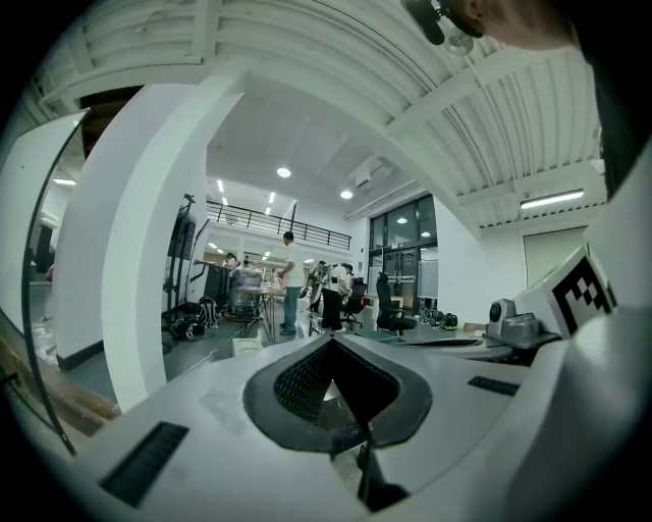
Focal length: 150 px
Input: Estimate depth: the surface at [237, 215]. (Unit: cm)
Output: Looks like 549.1 centimeters.
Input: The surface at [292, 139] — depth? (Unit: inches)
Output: 161.7 inches.
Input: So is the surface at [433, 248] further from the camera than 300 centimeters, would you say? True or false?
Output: true
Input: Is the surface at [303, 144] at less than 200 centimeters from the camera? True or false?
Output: false
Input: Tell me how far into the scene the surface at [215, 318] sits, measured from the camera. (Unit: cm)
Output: 202.3 centimeters from the camera.
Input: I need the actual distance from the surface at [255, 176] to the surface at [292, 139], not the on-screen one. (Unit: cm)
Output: Approximately 245.1 centimeters.
